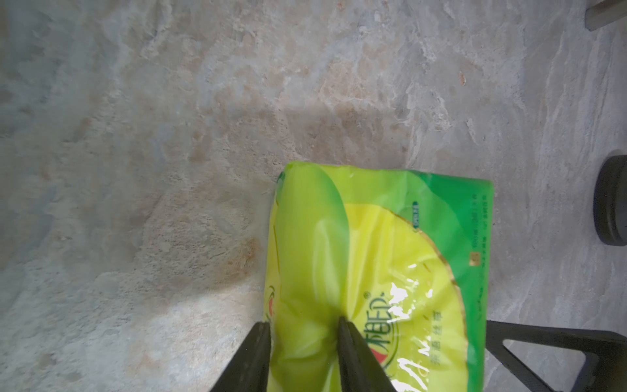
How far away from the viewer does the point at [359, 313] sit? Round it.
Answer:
9 cm
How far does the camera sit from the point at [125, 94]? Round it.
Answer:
11 cm
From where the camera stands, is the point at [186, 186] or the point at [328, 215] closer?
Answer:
the point at [328, 215]
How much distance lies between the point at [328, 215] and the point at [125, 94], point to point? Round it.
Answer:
11 cm
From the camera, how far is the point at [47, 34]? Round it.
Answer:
9 cm
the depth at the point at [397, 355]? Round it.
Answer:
9 cm
